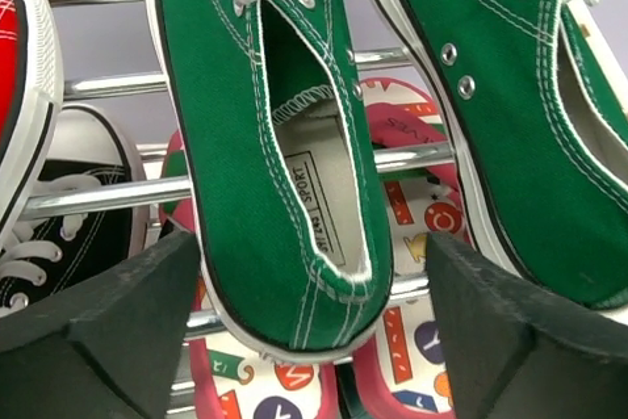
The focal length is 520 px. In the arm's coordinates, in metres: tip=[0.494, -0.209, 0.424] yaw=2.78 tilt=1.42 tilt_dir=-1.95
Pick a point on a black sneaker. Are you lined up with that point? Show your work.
Black sneaker: pixel (105, 237)
Spot straight below the gripper: (310, 242)
Gap right in the picture ≈ -0.119 m
Gap up in the picture ≈ 0.075 m
Picture right, in the arm's axes = (cos(yaw), sin(yaw)) = (cos(2.78), sin(2.78)) = (-0.935, 0.354)
Picture up, in the arm's axes = (-sin(yaw), cos(yaw)) = (-0.354, -0.935)
Move = gap right · picture right + gap up · picture up = -0.119 · (-0.935, 0.354) + 0.075 · (-0.354, -0.935) = (0.085, -0.112) m
New position = tip + move = (0.494, -0.209) + (0.085, -0.112) = (0.579, -0.321) m
Length of the move = √(0.085² + (-0.112)²) = 0.141 m
Lined up (within 0.02 m)? 0.141 ≥ 0.02, so no
